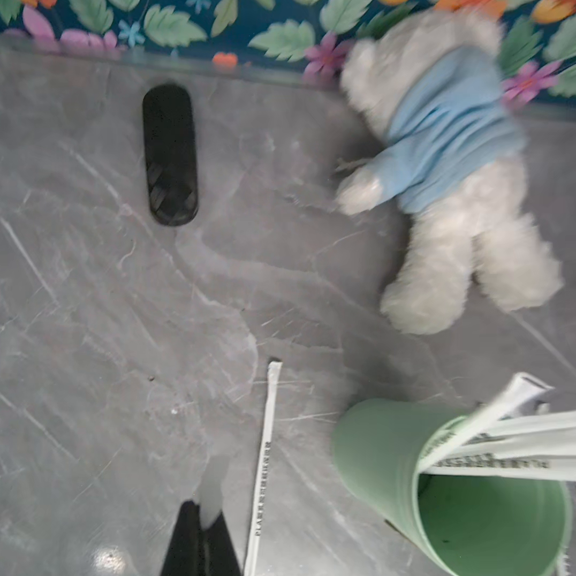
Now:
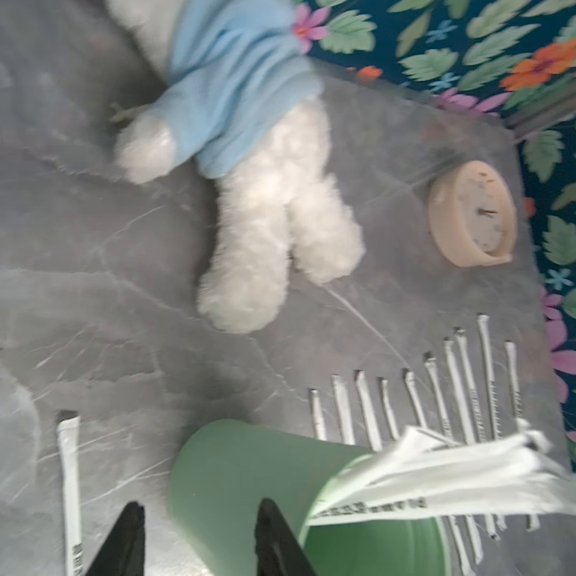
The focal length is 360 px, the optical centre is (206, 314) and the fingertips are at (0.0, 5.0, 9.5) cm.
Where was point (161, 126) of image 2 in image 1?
[374, 176]
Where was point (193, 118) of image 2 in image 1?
[399, 171]
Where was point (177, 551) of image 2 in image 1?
[335, 480]
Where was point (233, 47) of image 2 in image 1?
[440, 120]
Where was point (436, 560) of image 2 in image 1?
[558, 518]
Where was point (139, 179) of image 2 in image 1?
[350, 212]
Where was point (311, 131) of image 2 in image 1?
[504, 180]
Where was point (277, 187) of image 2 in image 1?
[464, 222]
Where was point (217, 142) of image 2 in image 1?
[416, 187]
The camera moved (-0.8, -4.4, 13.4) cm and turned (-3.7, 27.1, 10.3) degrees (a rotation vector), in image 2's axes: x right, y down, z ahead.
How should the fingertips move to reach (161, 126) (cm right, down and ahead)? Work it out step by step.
In image 1: (374, 176)
Lens distortion: small, but non-square pixels can throw off triangulation
Depth ≈ 25.2 cm
Right of the camera ≈ -3.1 cm
Down from the camera ≈ -12.4 cm
Offset = (right, down, depth) − fingertips = (-3.1, -12.4, 25.2) − (0.0, 5.0, 9.5) = (-3.1, -17.4, 15.7) cm
Is that point where the fingertips would close? no
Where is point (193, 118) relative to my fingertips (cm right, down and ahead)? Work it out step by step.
In image 1: (399, 171)
Lens distortion: small
Without the rotation = (399, 171) rotated by (3.7, -27.1, -10.3) degrees = (189, 145)
Disparity in y = 145 − 118 = 27 px
Pixels from centre = 145 − 314 = -169 px
Depth = (focal length × move down − pixels from centre × move ahead) ÷ disparity = (360 × (-4.4) − (-169) × 13.4) ÷ 27 = (-1584 − (-2264.6)) ÷ 27 = 680.6 ÷ 27 = 25.2 cm
Right of the camera ≈ -0.9 cm
Down from the camera ≈ -12.9 cm
Offset = (right, down, depth) − fingertips = (-0.9, -12.9, 25.2) − (0.0, 5.0, 9.5) = (-0.9, -17.9, 15.7) cm
Is that point where the fingertips would close? no
